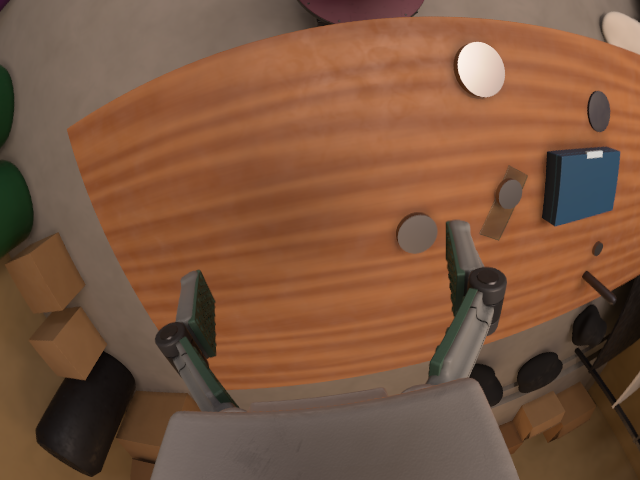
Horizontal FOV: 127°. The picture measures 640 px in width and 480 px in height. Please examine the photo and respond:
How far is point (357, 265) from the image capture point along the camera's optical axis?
0.506 m

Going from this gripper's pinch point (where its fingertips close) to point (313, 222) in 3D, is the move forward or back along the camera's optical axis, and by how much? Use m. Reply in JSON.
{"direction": "forward", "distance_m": 0.310}

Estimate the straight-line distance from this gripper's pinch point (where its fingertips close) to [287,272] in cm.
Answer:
35.9

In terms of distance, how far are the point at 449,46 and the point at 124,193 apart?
0.592 m

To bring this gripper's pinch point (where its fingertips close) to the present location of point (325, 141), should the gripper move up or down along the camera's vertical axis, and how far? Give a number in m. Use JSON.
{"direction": "up", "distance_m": 0.159}

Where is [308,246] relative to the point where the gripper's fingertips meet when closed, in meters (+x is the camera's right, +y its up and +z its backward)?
(-0.021, 0.003, -0.329)

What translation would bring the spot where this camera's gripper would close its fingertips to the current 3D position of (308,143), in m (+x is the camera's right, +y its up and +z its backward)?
(-0.019, 0.156, -0.252)

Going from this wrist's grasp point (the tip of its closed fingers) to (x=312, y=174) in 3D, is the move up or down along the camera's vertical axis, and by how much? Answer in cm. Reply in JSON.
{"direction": "up", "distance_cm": 11.3}

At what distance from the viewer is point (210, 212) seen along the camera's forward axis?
1.489 feet

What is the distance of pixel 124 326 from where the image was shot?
1.620m

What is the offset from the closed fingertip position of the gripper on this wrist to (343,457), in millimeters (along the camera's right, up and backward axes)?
(3, -27, 114)

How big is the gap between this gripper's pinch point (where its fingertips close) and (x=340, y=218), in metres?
0.313

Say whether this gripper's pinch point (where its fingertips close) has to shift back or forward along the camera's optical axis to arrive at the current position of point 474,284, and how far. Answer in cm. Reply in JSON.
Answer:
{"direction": "back", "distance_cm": 6.1}

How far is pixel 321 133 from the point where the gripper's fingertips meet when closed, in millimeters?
298

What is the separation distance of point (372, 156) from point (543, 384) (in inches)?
107.49

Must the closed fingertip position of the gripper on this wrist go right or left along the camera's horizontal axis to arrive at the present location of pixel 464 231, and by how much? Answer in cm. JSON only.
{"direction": "right", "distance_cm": 7.1}

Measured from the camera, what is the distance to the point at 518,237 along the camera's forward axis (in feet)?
1.609

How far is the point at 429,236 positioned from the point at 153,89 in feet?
1.686

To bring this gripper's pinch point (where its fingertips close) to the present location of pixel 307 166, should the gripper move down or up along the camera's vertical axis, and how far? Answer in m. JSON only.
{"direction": "up", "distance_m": 0.124}

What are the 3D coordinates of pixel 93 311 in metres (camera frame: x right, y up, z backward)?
(-1.606, -0.507, -1.567)
